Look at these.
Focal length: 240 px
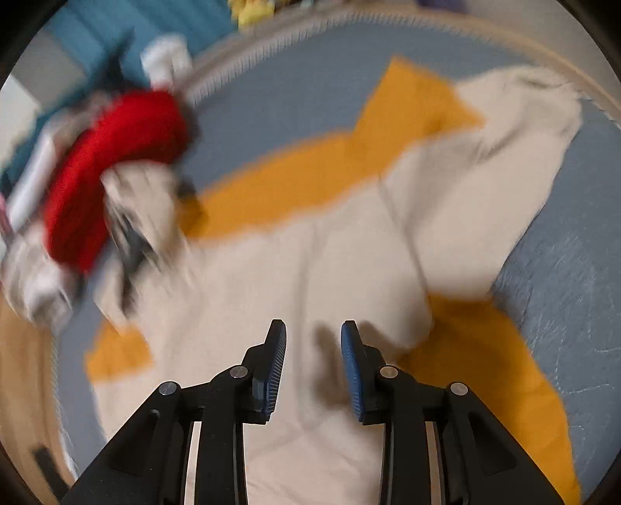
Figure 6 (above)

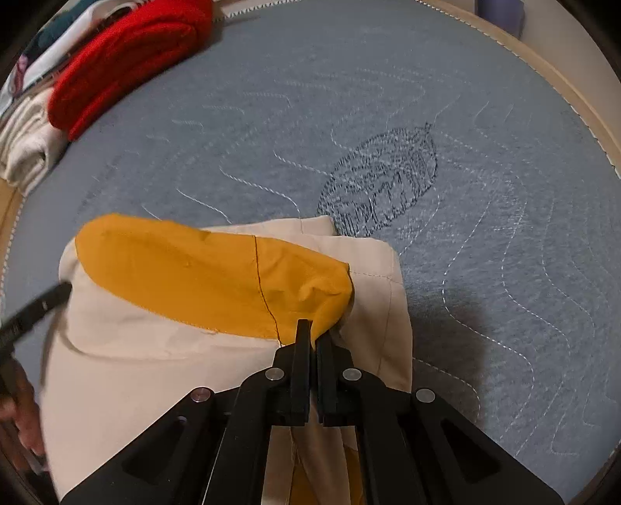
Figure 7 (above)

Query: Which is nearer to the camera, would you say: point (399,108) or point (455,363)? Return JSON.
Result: {"result": "point (455,363)"}
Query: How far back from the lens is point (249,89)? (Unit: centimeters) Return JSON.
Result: {"result_cm": 21.0}
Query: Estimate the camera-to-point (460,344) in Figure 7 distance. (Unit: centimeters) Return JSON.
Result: {"result_cm": 10.9}
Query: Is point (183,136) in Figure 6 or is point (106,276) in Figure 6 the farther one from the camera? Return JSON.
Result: {"result": "point (183,136) in Figure 6"}
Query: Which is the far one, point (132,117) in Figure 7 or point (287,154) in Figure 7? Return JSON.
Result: {"result": "point (132,117) in Figure 7"}
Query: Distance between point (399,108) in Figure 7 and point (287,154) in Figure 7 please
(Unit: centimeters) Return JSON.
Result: {"result_cm": 10.4}
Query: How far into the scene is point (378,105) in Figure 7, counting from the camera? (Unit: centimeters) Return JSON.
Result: {"result_cm": 16.5}
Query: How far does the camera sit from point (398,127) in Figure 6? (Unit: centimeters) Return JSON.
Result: {"result_cm": 17.5}
